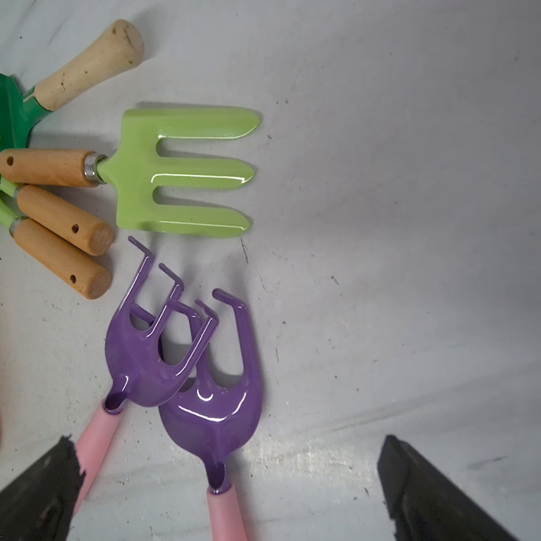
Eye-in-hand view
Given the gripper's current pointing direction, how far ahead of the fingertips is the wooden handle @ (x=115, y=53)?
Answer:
Approximately 0.157 m.
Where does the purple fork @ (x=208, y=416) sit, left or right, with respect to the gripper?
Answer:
From what I can see, left.
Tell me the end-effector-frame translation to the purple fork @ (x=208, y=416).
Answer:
You'd move 0.016 m left, 0.064 m down and 0.071 m forward.
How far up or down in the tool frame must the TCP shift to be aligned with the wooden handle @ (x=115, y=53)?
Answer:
Shift 0.117 m up.
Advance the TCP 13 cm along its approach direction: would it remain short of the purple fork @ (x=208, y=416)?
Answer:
No
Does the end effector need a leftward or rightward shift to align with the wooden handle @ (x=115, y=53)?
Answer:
Hmm, left.
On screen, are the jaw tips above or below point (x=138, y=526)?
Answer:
In the image, the jaw tips are above point (x=138, y=526).
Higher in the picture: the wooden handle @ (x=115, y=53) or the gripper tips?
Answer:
The wooden handle @ (x=115, y=53) is higher in the picture.
